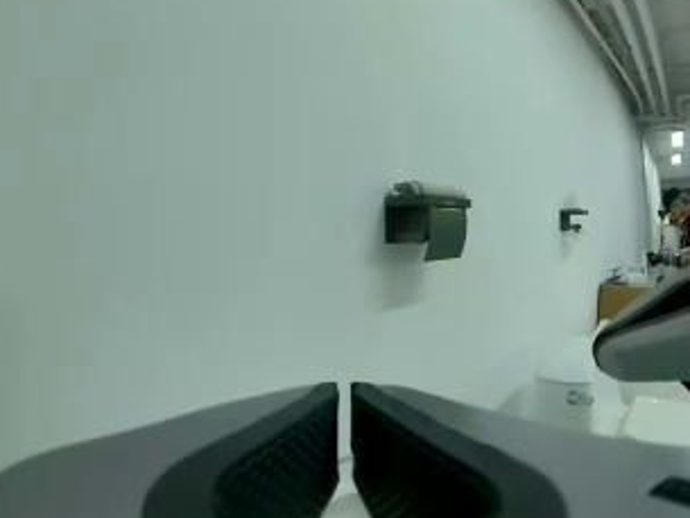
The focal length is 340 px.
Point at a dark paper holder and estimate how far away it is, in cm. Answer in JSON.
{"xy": [430, 218], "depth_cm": 63.6}
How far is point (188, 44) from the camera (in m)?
0.461
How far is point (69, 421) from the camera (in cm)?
34.1
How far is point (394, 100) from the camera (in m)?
0.729
